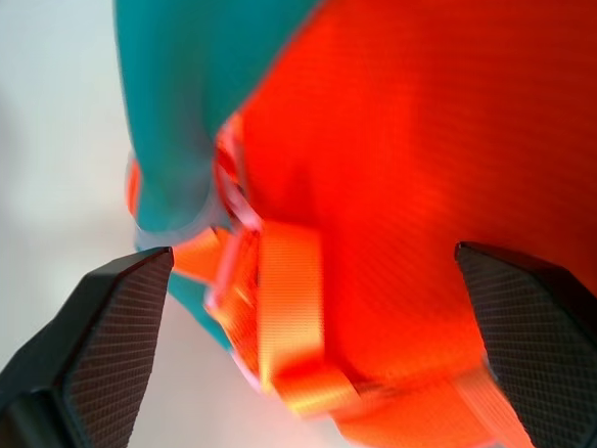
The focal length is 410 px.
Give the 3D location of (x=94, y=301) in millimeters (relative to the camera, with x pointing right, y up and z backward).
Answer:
(-35, -13, -68)

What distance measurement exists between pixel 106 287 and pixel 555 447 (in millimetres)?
82

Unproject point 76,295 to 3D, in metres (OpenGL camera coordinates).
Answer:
(-0.040, -0.013, -0.072)

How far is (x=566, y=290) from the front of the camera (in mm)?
71

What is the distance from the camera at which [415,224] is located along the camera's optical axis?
0.105 m

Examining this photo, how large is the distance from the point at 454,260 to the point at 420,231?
0.011 m

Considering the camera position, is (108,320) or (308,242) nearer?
(108,320)

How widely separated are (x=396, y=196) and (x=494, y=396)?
5.4cm

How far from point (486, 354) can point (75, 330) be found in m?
0.088

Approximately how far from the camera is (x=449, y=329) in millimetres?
102

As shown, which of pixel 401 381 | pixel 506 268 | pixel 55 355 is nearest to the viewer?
pixel 55 355

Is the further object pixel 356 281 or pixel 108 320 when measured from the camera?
pixel 356 281

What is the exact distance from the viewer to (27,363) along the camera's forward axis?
0.059m

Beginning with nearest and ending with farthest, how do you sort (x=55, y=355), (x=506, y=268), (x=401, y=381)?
(x=55, y=355) → (x=506, y=268) → (x=401, y=381)

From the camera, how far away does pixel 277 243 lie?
13.0 cm

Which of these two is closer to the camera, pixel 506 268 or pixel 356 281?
pixel 506 268

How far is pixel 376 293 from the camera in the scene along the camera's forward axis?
117 millimetres

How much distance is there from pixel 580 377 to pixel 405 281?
0.161 ft

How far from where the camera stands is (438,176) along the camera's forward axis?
0.098 m

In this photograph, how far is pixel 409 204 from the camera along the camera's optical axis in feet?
0.347

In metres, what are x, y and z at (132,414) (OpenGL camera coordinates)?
(-0.032, -0.037, -0.077)

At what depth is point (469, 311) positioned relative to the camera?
0.099 m
